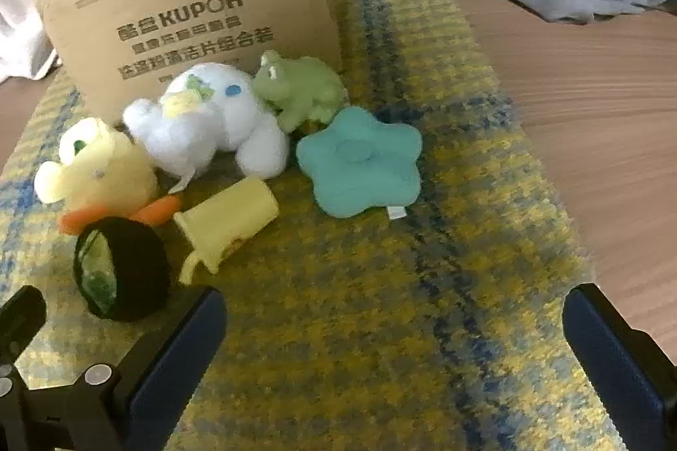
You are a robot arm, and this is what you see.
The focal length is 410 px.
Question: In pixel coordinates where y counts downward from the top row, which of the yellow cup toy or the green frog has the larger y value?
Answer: The yellow cup toy.

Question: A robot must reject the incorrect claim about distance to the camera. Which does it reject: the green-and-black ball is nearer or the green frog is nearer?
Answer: The green frog is nearer.

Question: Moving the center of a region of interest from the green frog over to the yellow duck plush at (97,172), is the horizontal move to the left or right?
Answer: Left.

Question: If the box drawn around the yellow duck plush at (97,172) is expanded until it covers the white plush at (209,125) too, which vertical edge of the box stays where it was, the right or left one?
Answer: Left.

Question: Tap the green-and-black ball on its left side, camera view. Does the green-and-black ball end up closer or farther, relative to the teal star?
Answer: Closer.

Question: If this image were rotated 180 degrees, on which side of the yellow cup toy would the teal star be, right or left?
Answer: Left.

